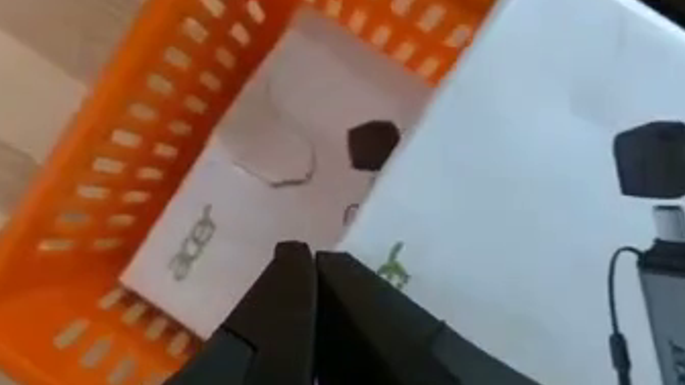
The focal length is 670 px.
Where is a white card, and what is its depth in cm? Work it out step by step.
Location: (243, 227)
Edge pixels: (181, 325), (368, 47)
Span in pixels = sqrt((368 - 181)^2 + (325 - 47)^2) = 335 px
True span: about 9.2 cm
Depth = focal length * true span / span in pixels = 670 * 9.2 / 335 = 18.4 cm
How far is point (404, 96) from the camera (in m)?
0.18
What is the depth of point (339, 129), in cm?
18.0
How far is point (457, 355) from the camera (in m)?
0.07
